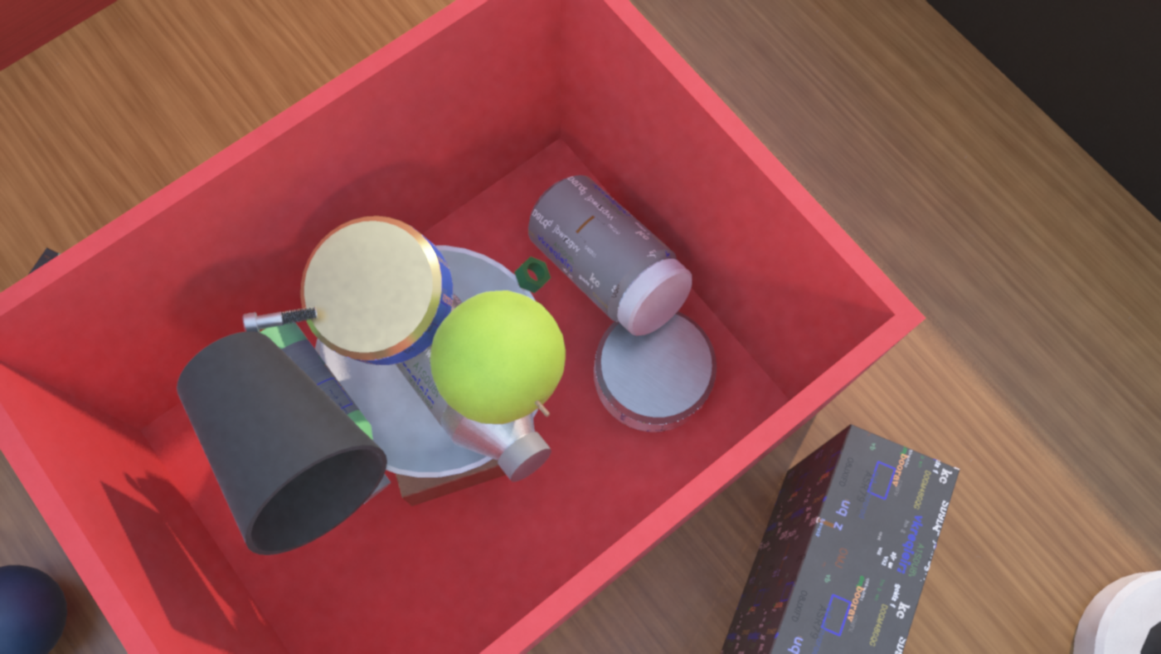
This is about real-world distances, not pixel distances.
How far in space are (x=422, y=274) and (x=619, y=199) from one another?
23.1cm

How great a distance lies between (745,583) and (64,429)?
0.43 m

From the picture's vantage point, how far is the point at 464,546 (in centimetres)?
67.3

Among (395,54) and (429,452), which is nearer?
(395,54)

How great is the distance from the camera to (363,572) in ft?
2.19

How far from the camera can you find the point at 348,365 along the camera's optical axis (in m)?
0.65

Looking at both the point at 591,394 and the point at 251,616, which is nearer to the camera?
the point at 251,616

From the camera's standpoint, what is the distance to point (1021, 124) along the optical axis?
2.575 ft

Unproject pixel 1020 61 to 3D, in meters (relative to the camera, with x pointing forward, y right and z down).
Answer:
(0.774, 0.348, -0.211)

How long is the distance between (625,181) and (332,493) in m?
0.31

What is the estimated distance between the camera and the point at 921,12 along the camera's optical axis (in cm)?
81.5

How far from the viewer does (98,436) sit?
1.928ft

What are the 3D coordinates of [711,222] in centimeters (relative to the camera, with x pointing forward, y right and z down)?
(62.3, 8.4, -6.7)

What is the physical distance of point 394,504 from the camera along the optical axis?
2.233 feet

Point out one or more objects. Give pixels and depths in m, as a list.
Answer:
- bolt (277, 319): 0.553 m
- can (655, 373): 0.677 m

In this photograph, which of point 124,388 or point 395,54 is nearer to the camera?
point 395,54

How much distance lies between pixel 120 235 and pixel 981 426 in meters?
0.58

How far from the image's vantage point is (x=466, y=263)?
650 mm
